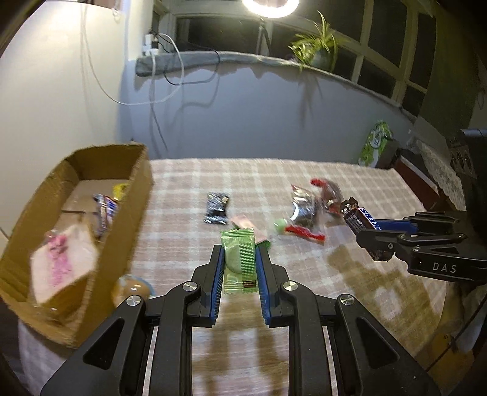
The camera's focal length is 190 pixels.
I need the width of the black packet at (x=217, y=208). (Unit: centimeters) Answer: Close to 2.5 centimeters.
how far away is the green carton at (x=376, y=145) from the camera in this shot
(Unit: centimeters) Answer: Roughly 73.7 centimeters.
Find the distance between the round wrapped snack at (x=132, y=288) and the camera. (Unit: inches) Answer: Roughly 5.5 inches from the viewpoint.
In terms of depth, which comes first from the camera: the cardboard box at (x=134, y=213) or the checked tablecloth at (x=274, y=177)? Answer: The cardboard box is in front.
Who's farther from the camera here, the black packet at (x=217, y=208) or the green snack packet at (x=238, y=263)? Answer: I think the black packet.
